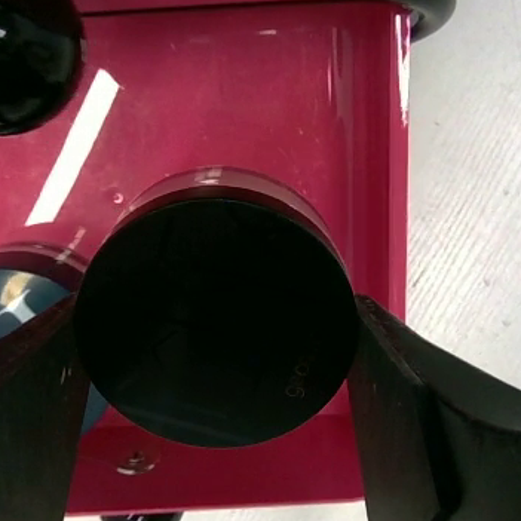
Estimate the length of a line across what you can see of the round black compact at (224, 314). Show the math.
Real size ≈ 6.0 cm
Opposite edges: (111, 232), (333, 394)
Size in pixels = sqrt((333 - 111)^2 + (394 - 232)^2) = 275 px
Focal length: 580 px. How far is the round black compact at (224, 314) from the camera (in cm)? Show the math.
Distance from the camera = focal length * real size / size in pixels = 580 * 6.0 / 275 = 12.7 cm
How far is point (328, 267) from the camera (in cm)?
12.0
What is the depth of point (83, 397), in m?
0.14
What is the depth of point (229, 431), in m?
0.13
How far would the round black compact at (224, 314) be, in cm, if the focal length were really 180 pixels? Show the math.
Distance from the camera = focal length * real size / size in pixels = 180 * 6.0 / 275 = 3.9 cm
